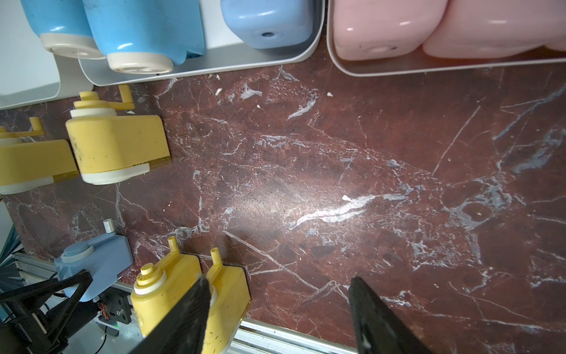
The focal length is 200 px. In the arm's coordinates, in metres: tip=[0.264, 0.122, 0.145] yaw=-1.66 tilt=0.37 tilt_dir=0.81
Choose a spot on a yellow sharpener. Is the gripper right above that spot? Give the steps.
Yellow sharpener: pixel (118, 145)
Where the gripper would land: (315, 193)
Error right in the picture: about -0.199 m
Error up in the picture: about 0.049 m
Picture right, in the arm's axes = (cos(yaw), sin(yaw)) = (cos(-1.66), sin(-1.66)) = (-0.089, -0.996)
Picture up, in the arm's axes = (-sin(yaw), cos(yaw)) = (0.996, -0.089)
Move = error right * picture right + error up * picture up = -0.199 * (-0.089, -0.996) + 0.049 * (0.996, -0.089) = (0.067, 0.194) m
New position = tip + move = (0.264, 0.122) + (0.067, 0.194) = (0.331, 0.316) m
Distance to move = sqrt(0.067^2 + 0.194^2) = 0.205 m
Lined up (within 0.02 m)? 0.205 >= 0.02, so no
